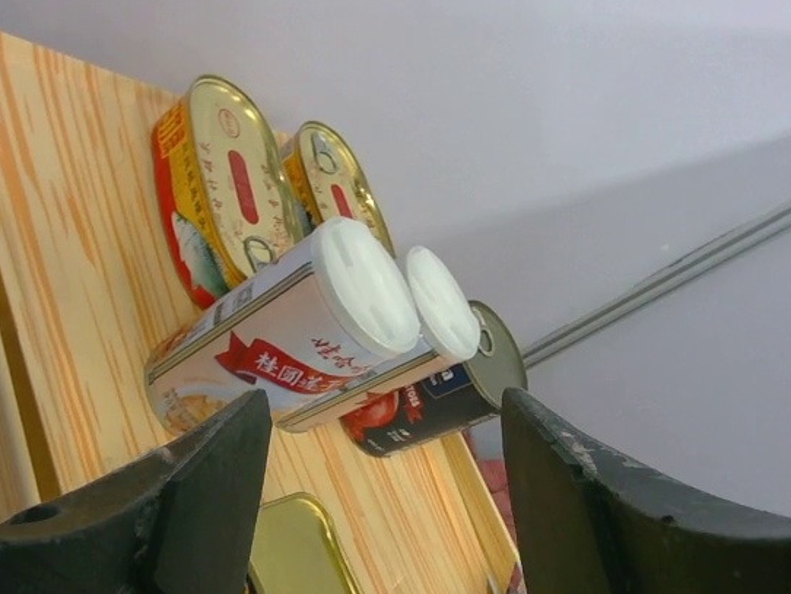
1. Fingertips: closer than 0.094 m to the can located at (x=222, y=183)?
No
